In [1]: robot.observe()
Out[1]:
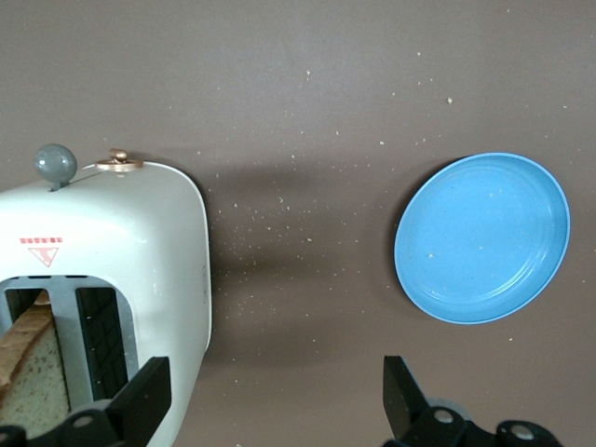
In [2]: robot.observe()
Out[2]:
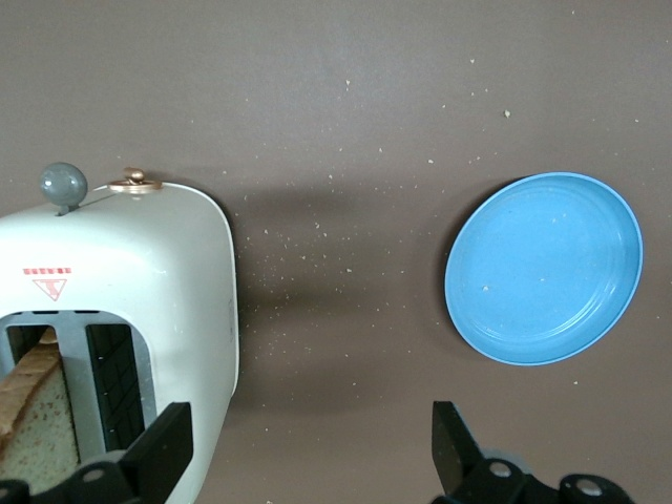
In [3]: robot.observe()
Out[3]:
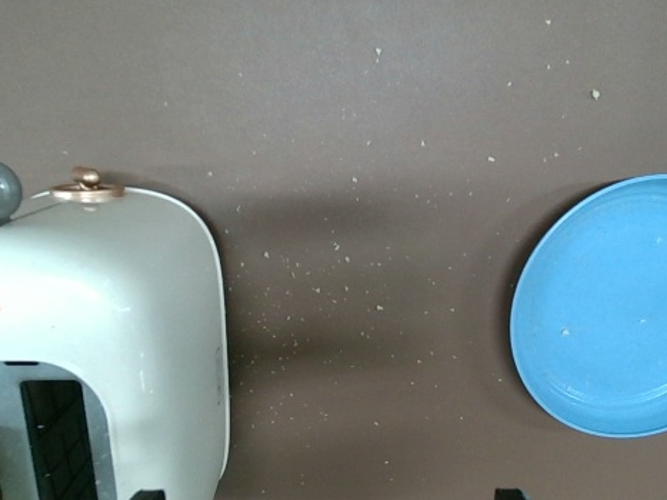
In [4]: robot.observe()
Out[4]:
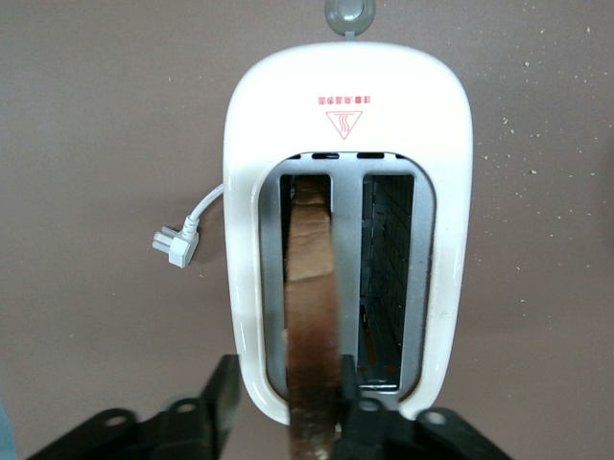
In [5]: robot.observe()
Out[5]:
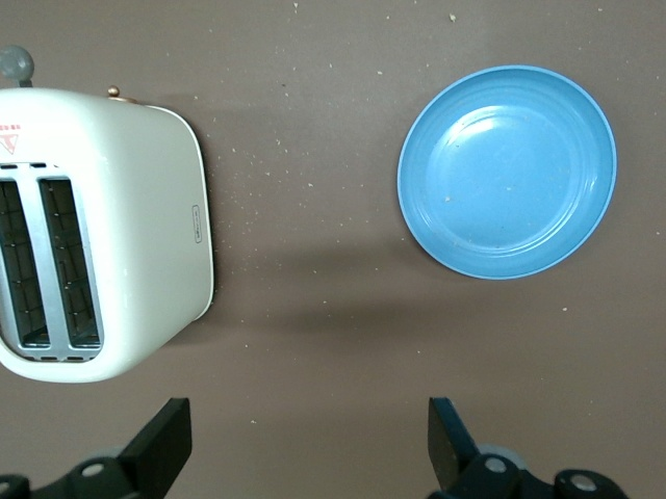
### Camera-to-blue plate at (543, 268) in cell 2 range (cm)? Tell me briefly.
Looks like 40.8 cm.

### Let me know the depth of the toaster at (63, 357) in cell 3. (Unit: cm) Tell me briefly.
Estimated at 22.6 cm.

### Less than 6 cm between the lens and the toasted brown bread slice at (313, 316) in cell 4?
no

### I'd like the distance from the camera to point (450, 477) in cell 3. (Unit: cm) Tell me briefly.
Looks like 42.6 cm.

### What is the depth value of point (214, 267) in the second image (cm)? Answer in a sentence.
It's 30.4 cm away.

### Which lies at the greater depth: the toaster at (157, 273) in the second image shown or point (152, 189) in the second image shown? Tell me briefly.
Point (152, 189) in the second image shown.

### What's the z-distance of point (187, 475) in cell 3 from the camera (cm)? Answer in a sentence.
I'd say 27.6 cm.

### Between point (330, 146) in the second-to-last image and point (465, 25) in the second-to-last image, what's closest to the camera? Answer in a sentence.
Point (330, 146) in the second-to-last image is in front.

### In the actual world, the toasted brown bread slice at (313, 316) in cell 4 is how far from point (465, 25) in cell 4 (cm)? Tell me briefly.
About 29.1 cm.

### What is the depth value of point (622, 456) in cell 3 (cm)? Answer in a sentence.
It's about 42.7 cm away.

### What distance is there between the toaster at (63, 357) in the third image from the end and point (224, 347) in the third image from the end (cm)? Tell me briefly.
Roughly 16.3 cm in a straight line.

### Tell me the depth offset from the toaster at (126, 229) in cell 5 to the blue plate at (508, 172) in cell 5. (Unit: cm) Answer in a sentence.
That's about 10.0 cm.

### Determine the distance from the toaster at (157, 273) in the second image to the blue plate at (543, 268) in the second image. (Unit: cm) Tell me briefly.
~35.7 cm

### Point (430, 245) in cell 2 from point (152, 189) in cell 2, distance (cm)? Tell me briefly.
Around 25.3 cm, point to point.

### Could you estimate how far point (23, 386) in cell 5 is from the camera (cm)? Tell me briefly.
51.1 cm, roughly.

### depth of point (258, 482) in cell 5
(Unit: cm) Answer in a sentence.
It's 51.0 cm away.

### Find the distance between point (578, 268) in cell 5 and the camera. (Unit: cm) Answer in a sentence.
I'd estimate 41.0 cm.

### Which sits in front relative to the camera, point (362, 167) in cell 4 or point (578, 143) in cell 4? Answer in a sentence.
I'd say point (362, 167) in cell 4.

